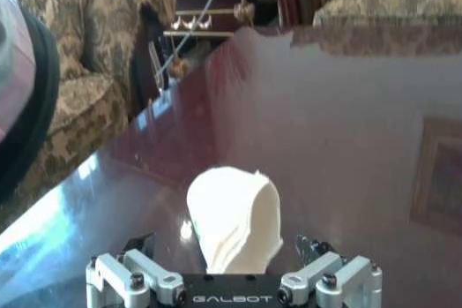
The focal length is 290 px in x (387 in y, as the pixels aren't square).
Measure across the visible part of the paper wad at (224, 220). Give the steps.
Physical size ≈ 8.0 cm
Edges: (192, 223), (280, 217)
Size in the image = √((280 − 192)² + (223 − 217)²) = 88 px
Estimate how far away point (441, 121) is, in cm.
38.9
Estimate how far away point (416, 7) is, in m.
0.920
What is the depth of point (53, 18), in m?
1.011
